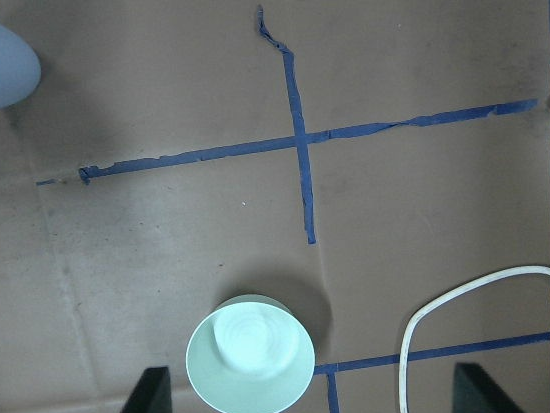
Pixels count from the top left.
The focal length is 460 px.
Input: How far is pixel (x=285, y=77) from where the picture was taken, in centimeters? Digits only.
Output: 41.0
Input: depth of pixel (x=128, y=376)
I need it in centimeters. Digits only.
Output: 47.7
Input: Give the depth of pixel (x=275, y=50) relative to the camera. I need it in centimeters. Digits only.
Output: 40.5
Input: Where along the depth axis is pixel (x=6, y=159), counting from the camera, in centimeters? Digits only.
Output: 42.4
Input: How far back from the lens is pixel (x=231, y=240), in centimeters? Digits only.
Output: 44.4
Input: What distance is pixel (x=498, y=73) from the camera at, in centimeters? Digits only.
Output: 41.1
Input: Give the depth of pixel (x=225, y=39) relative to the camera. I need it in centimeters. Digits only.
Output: 40.2
